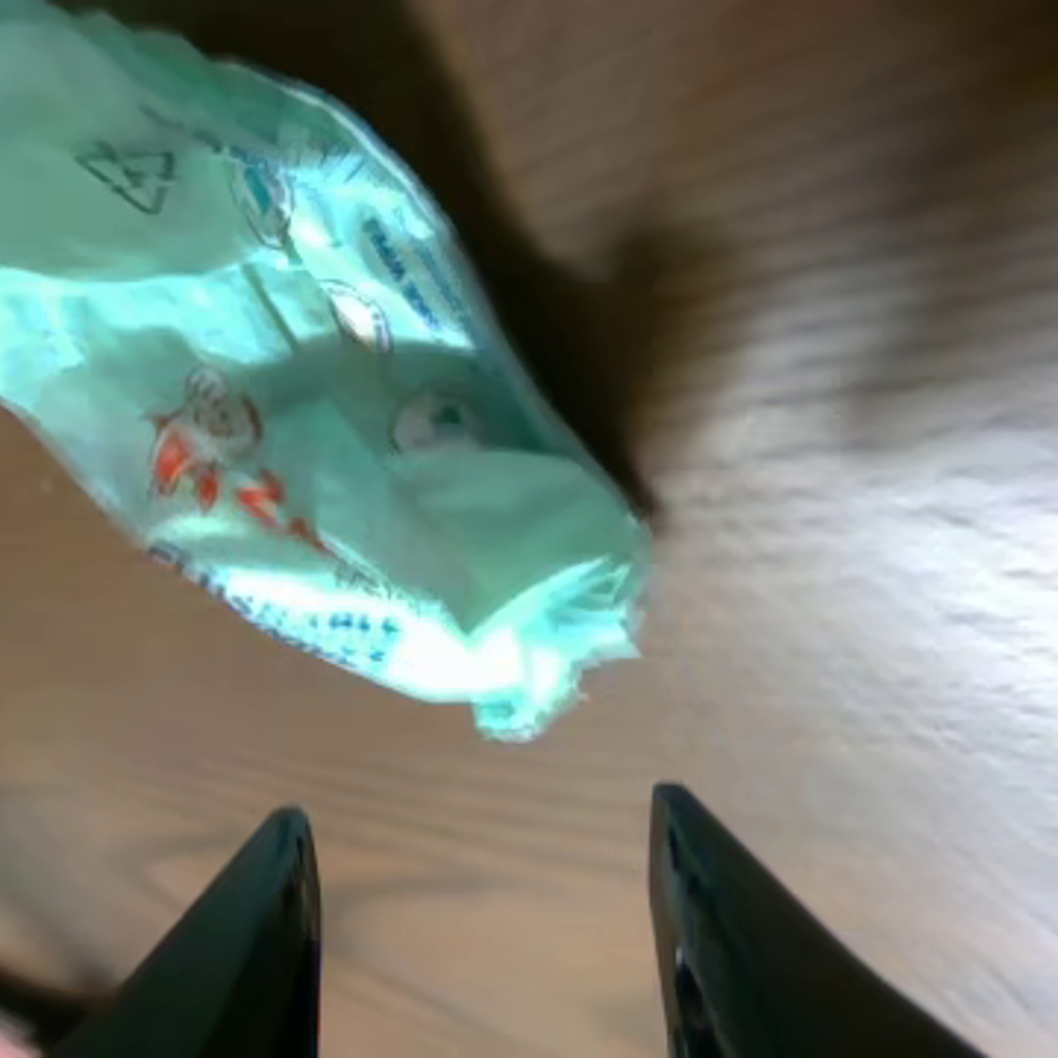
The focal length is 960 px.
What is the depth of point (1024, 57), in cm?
8.1
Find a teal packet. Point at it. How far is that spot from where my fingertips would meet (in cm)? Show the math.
Where the fingertips would meet: pixel (453, 875), depth: about 9.5 cm
Teal packet: pixel (166, 251), depth: about 9.4 cm
Ahead = object depth - fingertip depth = 9.4 - 9.5 = -0.1 cm
Right of the fingertips: about -2.8 cm
Down from the fingertips: about -6.2 cm
Straight-line distance = sqrt(ahead^2 + right^2 + down^2) = sqrt((-0.1)^2 + (-2.8)^2 + (-6.2)^2) = 6.8 cm
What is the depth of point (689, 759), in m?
0.154
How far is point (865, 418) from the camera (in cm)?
10.7
